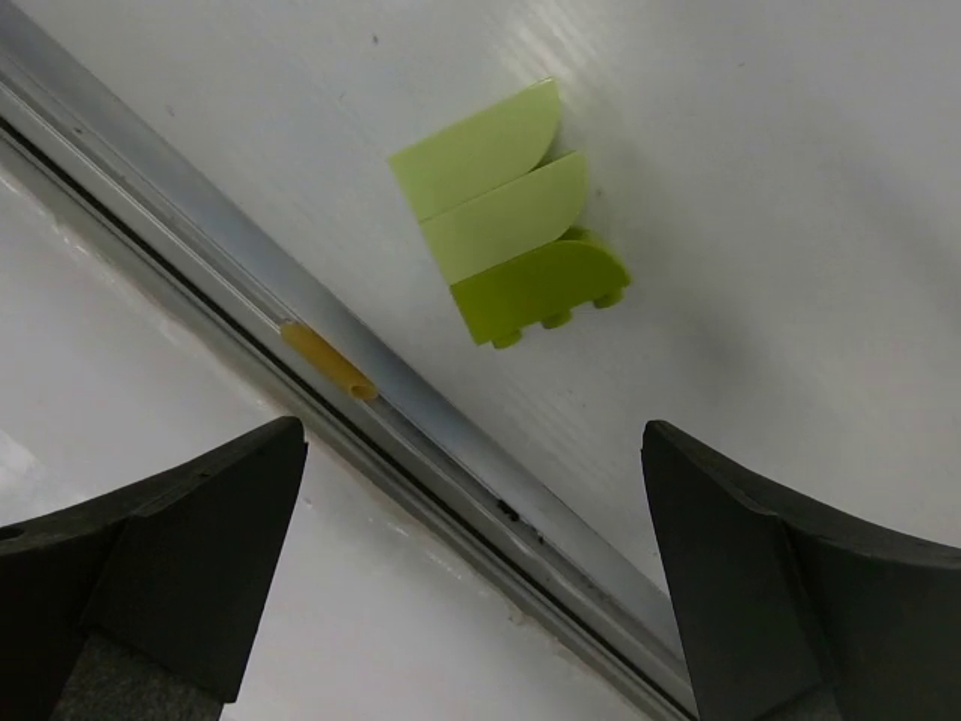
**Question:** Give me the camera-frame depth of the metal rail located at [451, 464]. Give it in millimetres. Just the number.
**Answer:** 223

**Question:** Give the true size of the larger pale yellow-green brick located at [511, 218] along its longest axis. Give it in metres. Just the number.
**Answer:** 0.045

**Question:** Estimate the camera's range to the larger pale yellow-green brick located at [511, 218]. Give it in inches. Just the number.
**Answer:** 6.2

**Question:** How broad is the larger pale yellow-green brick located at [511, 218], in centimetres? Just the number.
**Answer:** 1.9

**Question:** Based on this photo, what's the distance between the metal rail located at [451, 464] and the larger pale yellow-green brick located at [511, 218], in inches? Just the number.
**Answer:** 4.1

